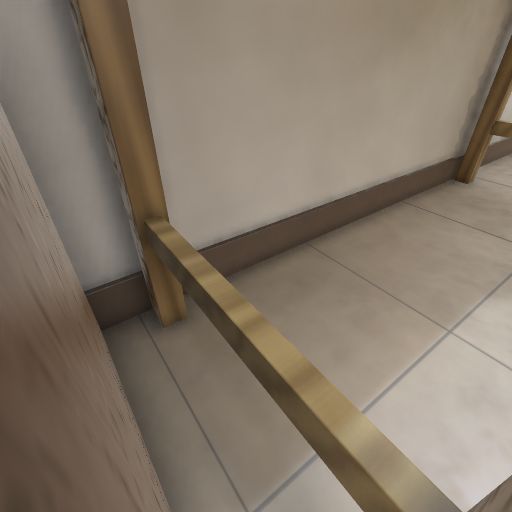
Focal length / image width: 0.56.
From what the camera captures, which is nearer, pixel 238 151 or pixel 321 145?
pixel 238 151

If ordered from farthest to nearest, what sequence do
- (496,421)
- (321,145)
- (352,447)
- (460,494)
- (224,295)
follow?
(321,145), (496,421), (460,494), (224,295), (352,447)

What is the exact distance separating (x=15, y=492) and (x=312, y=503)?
0.370 m

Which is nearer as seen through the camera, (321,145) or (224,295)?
(224,295)

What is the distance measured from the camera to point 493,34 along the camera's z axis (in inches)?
31.49

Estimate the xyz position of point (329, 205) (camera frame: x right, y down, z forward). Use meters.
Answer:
(0.173, -0.119, 0.700)

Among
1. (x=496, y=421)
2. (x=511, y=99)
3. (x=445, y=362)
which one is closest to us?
(x=496, y=421)

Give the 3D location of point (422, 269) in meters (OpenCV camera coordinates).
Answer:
(0.350, 0.028, 0.625)

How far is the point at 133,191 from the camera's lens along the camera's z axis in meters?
0.361

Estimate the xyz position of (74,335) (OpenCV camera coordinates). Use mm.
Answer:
(-70, 31, 115)

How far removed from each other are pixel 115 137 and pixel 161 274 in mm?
196

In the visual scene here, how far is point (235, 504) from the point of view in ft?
0.996

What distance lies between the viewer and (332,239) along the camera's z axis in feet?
2.379

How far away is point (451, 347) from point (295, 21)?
1.823ft

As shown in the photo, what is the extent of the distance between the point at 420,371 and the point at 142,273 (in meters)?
0.448

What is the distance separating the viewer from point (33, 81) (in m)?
0.314

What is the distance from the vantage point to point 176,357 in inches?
17.66

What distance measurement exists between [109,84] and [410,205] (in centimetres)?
83.9

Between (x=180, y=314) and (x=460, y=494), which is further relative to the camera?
(x=180, y=314)

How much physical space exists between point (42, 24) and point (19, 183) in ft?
0.869

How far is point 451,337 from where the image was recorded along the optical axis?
478 mm

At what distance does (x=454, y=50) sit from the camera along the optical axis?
28.71 inches

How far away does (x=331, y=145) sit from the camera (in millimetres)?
627
